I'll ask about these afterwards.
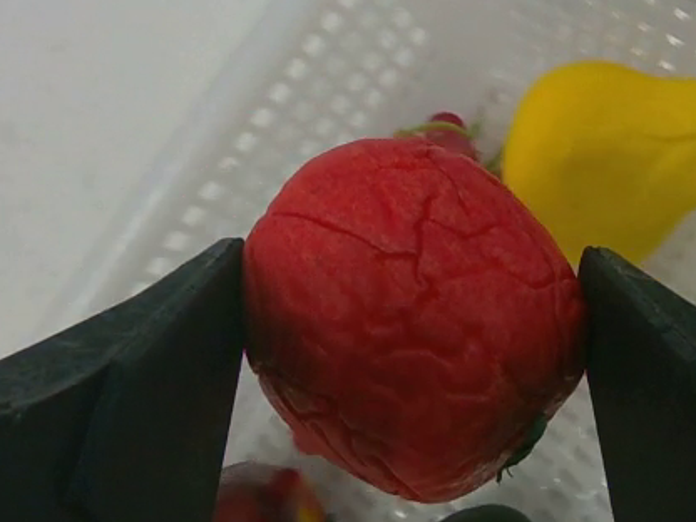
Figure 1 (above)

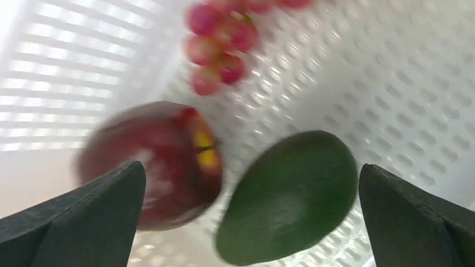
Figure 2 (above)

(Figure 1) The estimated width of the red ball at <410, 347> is 2 in.
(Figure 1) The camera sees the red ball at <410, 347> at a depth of 5 in.
